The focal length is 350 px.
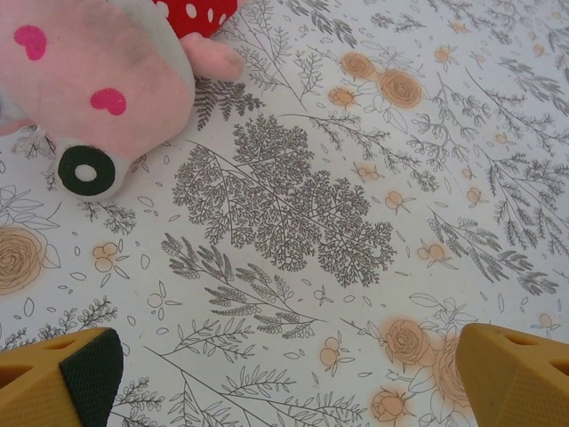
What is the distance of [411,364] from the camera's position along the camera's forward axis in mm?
217

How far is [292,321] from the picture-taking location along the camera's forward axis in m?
0.213

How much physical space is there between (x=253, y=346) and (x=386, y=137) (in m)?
0.184

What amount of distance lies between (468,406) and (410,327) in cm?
5.7

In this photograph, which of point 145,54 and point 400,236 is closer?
point 145,54

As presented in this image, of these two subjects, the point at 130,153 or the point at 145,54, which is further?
the point at 130,153

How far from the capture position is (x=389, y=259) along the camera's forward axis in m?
0.239

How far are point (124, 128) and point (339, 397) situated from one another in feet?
0.631

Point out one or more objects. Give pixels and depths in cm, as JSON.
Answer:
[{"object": "pink plush toy", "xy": [89, 80], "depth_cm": 16.4}]

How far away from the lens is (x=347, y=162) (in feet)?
0.854

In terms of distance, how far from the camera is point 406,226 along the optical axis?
250mm

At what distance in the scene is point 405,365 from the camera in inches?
8.50

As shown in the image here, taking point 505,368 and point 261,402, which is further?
point 261,402

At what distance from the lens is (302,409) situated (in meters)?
0.197

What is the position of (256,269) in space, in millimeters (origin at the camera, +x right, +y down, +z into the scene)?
(-15, 35, 220)

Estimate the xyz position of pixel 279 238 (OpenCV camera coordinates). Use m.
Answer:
(-0.001, 0.016, 0.230)

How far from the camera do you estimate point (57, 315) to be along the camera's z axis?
0.191 m

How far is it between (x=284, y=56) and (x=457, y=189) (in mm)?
173
